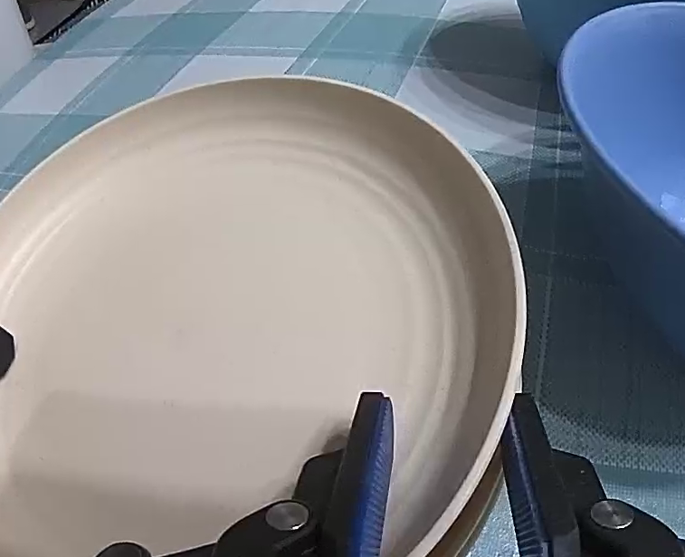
[request] How much extra depth does the spot at pixel 527,225 have over the spot at pixel 408,144 in inches? Answer in a sentence.
[reply] The distance from the camera to the spot at pixel 527,225 minus the distance to the spot at pixel 408,144 comes out to 1.2 in.
[request] i need the depth for the spot at pixel 131,156
I need it in inches. Answer in a sentence.
[reply] The range from the camera to the spot at pixel 131,156 is 8.1 in.
[request] quick check: the spot at pixel 468,284 or the spot at pixel 434,90 closer to cam? Answer in a sentence.
[reply] Of the spot at pixel 468,284 and the spot at pixel 434,90, nearest the camera position is the spot at pixel 468,284.
[request] camera to the spot at pixel 647,189 distance pls
I need it in inches. Answer in a sentence.
[reply] The camera is separated from the spot at pixel 647,189 by 7.2 in.
[request] Estimate depth: the spot at pixel 371,167. I need it in inches. Answer in a sentence.
[reply] The spot at pixel 371,167 has a depth from the camera of 7.6 in.
